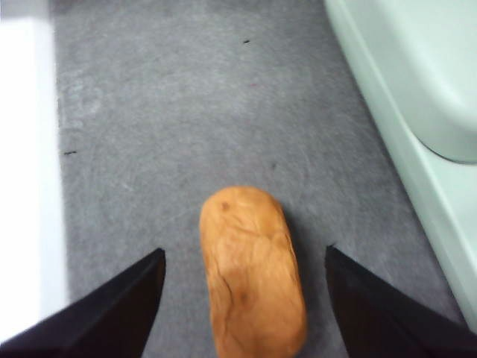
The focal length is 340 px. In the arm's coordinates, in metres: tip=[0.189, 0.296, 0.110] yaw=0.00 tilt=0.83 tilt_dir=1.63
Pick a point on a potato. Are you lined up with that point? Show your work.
Potato: at (256, 297)
Going straight down, the gripper lands at: (251, 277)
Offset right in the picture ≈ 0.002 m
Offset up in the picture ≈ -0.009 m
Picture right, in the arm's axes = (cos(yaw), sin(yaw)) = (cos(0.00), sin(0.00)) = (1.000, 0.000)
Picture up, in the arm's axes = (-sin(yaw), cos(yaw)) = (0.000, 1.000)
Move = offset right × picture right + offset up × picture up = 0.002 × (1.000, 0.000) + (-0.009) × (0.000, 1.000) = (0.002, -0.009) m
Target = tip + move = (0.189, 0.296) + (0.002, -0.009) = (0.191, 0.287) m
Distance to move = √(0.002² + (-0.009)²) = 0.009 m
Lined up (within 0.02 m)? 0.009 < 0.02, so yes
